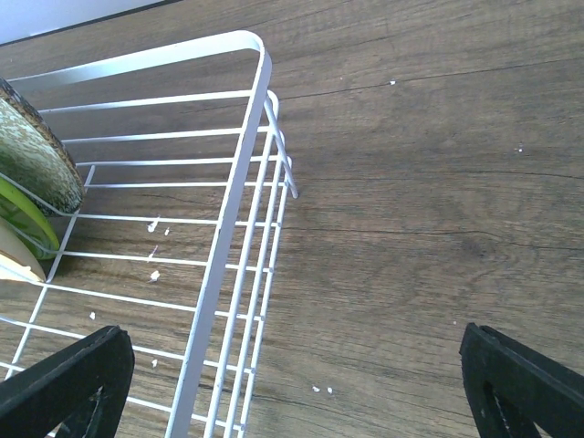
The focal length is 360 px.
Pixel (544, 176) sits 0.213 metres from the camera.
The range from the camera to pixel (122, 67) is 0.202 metres.
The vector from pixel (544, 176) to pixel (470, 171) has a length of 0.041 metres.
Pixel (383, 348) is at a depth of 0.207 metres.
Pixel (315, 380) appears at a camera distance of 0.213 metres.
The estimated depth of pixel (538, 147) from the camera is 0.221 metres.
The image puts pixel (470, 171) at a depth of 0.230 metres.
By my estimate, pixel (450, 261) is 0.213 metres from the camera.
